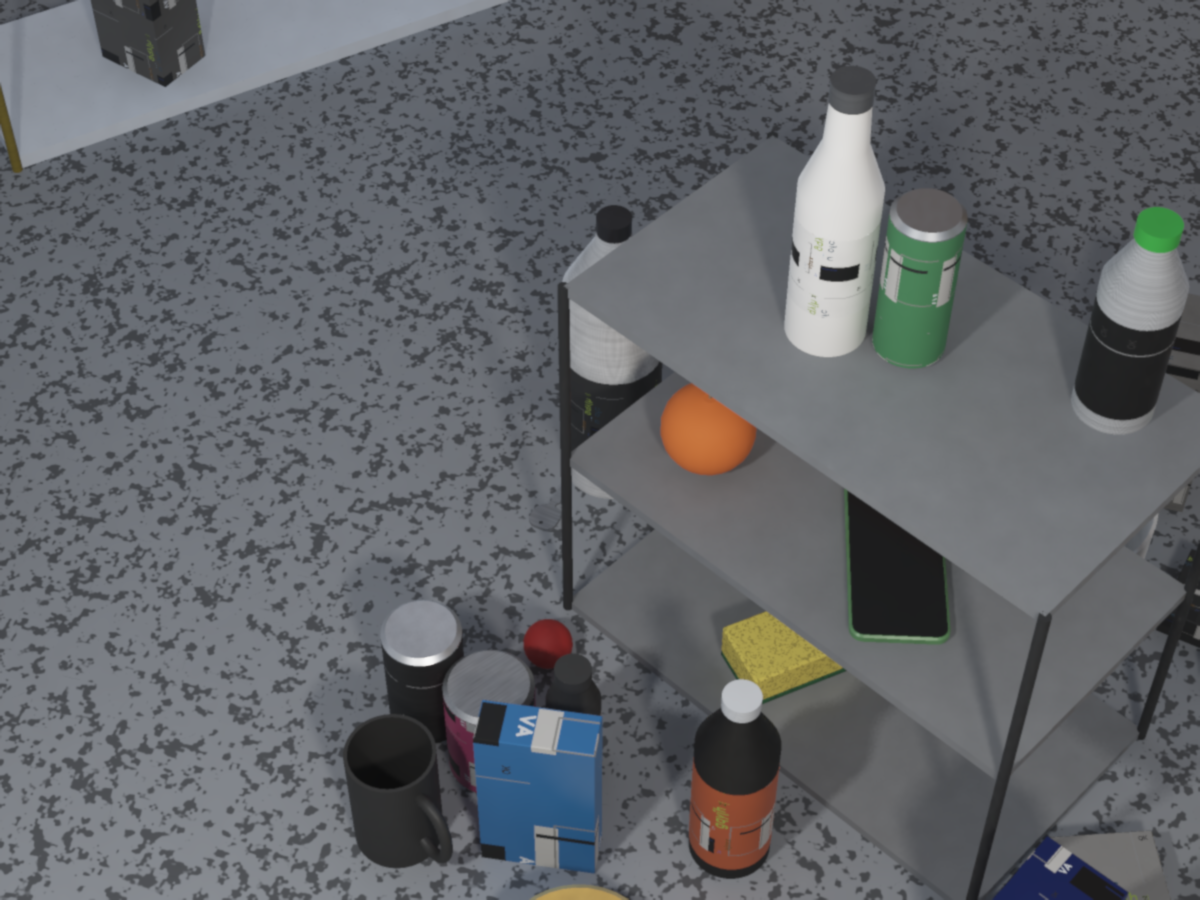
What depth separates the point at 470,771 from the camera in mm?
1772

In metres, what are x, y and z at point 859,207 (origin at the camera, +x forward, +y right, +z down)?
(1.474, 0.176, -0.164)

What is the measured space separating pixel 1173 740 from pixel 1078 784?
102 mm

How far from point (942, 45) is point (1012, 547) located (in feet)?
3.662

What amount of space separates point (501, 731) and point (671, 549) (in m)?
0.373

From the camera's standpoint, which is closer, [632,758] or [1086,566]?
[1086,566]

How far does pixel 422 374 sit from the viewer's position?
2110 millimetres

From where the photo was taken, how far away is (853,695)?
1852 millimetres

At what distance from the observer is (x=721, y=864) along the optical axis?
68.14 inches

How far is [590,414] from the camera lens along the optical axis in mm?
1927

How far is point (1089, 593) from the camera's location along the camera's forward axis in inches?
66.19

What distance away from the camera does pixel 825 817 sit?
1784 millimetres

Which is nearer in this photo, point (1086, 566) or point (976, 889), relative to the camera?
point (1086, 566)

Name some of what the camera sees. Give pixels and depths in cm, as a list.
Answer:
- bottle [836,225]: 148.2 cm
- mug [401,812]: 169.0 cm

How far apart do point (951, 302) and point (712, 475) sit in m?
0.302

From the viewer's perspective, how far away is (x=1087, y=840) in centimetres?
174.1

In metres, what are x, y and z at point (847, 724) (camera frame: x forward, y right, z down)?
(1.833, 0.208, 0.231)

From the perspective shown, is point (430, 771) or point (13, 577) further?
point (13, 577)
